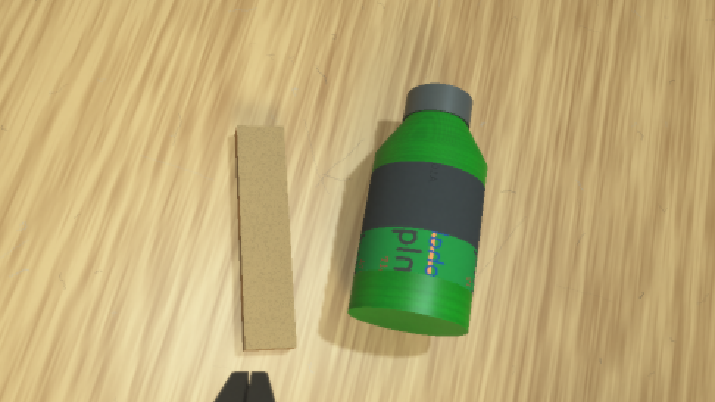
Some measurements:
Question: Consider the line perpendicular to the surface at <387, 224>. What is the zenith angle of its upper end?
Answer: about 50 degrees

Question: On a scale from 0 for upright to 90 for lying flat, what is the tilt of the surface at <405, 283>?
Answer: about 65 degrees

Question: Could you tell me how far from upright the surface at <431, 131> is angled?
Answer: about 54 degrees

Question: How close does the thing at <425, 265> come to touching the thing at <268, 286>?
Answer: about 0.022 meters

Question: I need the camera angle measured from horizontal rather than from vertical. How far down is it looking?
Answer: about 67 degrees

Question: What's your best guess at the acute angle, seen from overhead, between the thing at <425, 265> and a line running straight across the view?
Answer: about 80 degrees

